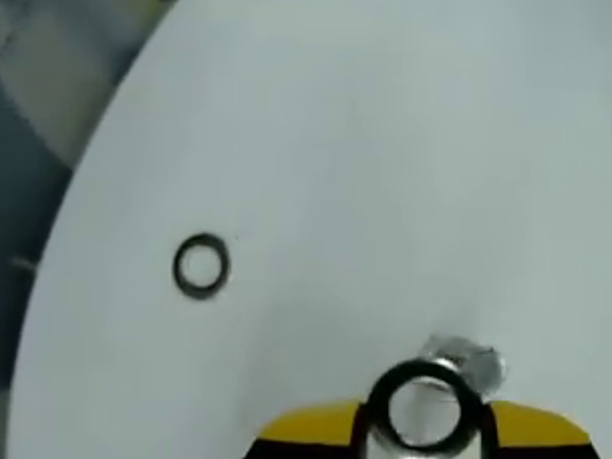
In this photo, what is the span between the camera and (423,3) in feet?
0.859

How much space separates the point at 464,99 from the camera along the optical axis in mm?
237

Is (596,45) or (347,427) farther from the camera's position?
(596,45)

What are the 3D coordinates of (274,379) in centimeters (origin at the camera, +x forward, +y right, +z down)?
(20.7, -1.8, 7.5)

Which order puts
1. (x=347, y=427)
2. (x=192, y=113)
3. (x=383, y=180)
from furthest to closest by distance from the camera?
(x=192, y=113) > (x=383, y=180) > (x=347, y=427)

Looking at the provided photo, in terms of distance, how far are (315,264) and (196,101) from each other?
129mm

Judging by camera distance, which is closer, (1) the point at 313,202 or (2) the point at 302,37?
(1) the point at 313,202

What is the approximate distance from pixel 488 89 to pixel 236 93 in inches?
6.18

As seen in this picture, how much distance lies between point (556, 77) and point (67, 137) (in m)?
0.345

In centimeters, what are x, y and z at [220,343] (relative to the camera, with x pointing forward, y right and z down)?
(21.6, -4.6, 5.8)

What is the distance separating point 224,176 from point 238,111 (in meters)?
0.042

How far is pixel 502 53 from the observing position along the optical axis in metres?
0.244

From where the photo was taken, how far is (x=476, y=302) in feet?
0.672

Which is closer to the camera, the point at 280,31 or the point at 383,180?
the point at 383,180

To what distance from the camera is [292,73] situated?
255 millimetres

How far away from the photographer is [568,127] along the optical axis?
224 mm

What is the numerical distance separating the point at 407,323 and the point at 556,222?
0.103 metres

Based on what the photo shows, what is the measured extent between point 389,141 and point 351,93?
0.040m

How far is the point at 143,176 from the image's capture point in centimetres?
24.8

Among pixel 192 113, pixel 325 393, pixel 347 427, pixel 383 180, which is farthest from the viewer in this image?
pixel 192 113

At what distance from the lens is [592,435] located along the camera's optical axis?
0.576 feet

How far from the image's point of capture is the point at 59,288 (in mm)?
236

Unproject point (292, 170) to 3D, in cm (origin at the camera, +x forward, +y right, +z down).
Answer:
(23.6, -0.8, -3.3)
